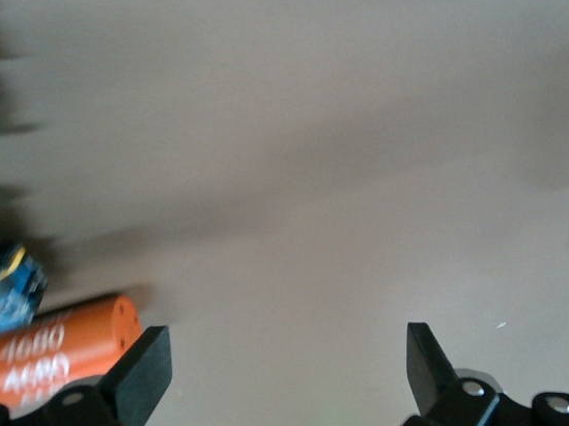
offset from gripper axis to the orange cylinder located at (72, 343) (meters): 0.14 to the left, then 0.04 down
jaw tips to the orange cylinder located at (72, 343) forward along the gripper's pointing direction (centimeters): 7
